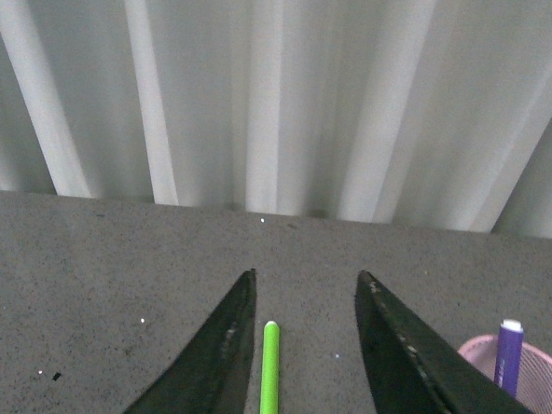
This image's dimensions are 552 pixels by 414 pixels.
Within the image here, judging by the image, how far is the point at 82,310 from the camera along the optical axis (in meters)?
0.40

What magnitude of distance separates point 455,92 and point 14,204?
648 millimetres

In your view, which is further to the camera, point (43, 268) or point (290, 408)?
point (43, 268)

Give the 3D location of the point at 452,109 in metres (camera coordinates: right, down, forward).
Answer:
(0.236, -0.130, 0.498)

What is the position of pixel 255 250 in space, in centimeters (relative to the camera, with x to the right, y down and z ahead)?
(-2.7, 5.8, 50.2)

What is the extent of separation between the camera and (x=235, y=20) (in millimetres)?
449

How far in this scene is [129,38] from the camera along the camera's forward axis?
1.439ft

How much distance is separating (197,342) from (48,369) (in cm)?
36.0

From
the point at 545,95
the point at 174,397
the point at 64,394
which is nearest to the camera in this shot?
the point at 174,397

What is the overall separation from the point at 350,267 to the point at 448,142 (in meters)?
0.23

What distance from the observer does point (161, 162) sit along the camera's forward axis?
1.714 ft

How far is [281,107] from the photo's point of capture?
0.46 m

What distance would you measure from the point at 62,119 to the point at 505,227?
0.69m

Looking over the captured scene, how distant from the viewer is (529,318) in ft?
1.44

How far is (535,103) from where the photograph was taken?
0.45 metres

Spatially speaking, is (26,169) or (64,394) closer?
(64,394)

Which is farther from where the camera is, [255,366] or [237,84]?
[237,84]

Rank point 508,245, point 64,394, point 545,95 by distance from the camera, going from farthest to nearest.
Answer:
point 508,245, point 545,95, point 64,394

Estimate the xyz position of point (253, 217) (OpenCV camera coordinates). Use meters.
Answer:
(-0.035, 0.016, 0.565)

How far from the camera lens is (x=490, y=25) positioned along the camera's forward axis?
429 mm

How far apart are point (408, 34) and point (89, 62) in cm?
39.8

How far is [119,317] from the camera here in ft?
1.30

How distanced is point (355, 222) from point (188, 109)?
295 mm
